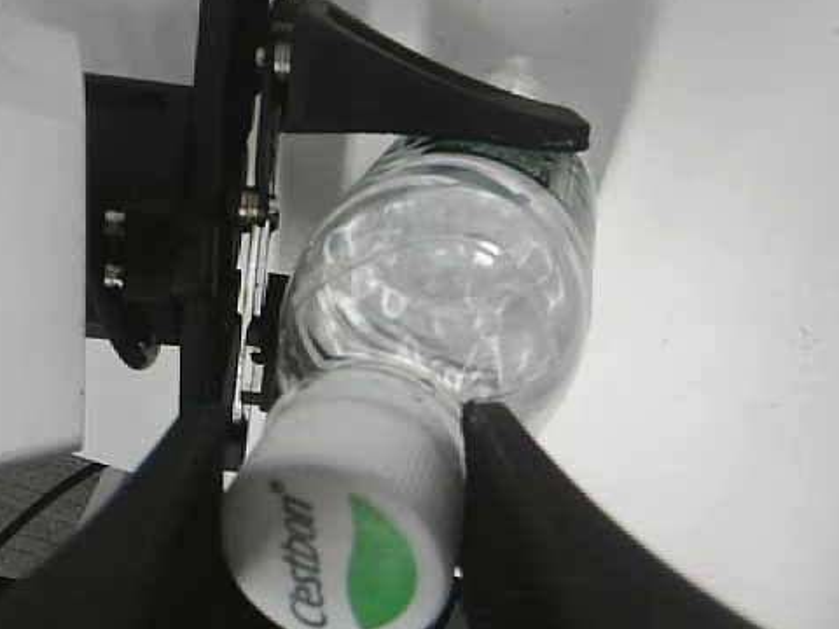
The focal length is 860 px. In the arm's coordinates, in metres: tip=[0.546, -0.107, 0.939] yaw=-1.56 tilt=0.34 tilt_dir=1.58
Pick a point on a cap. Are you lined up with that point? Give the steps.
Cap: pixel (343, 544)
Going straight down, the gripper lands at: (347, 471)
Offset right in the picture ≈ 0.004 m
Offset up in the picture ≈ -0.001 m
Picture right, in the arm's axes = (cos(yaw), sin(yaw)) = (cos(-1.56), sin(-1.56)) = (0.011, -1.000)
Picture up, in the arm's axes = (-sin(yaw), cos(yaw)) = (1.000, 0.011)
Move = offset right * picture right + offset up * picture up = 0.004 * (0.011, -1.000) + (-0.001) * (1.000, 0.011) = (-0.001, -0.004) m
New position = tip + move = (0.546, -0.107) + (-0.001, -0.004) = (0.545, -0.111) m
Distance to move = sqrt((-0.001)^2 + (-0.004)^2) = 0.004 m
Lined up (within 0.02 m)? 0.004 < 0.02, so yes
